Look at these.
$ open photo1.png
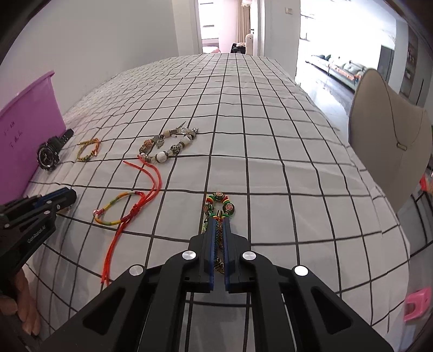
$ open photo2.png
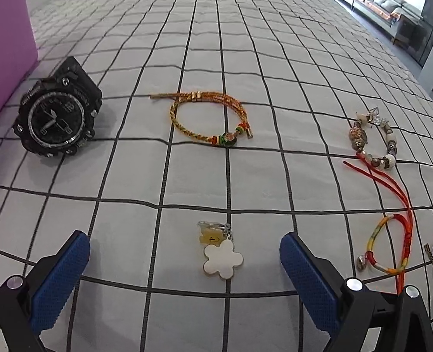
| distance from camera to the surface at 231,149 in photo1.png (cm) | 18.9 |
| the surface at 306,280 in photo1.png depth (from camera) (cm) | 5.5 |
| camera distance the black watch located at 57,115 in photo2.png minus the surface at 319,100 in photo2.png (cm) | -8.3 |
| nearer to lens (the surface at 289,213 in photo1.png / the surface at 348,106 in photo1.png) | surface at 289,213 in photo1.png |
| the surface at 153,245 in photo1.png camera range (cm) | 12.3 |
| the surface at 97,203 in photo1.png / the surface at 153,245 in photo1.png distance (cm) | 9.1 |
